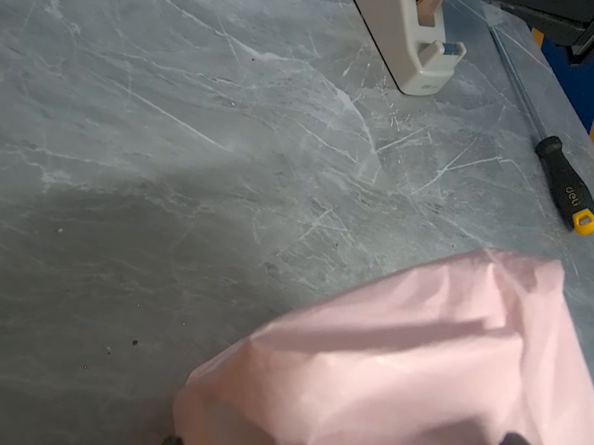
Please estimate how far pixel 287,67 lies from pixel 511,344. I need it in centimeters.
24.3 cm
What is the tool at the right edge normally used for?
It is a screwdriver, normally used for turning screws.
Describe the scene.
A marble-patterned gray surface is seen from above, with a crinkled pale pink sheet or bag at the bottom. Near the top is a beige object that looks like a tape dispenser, and a screwdriver with a black and yellow handle lies at the right.
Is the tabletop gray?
Yes, it's gray.
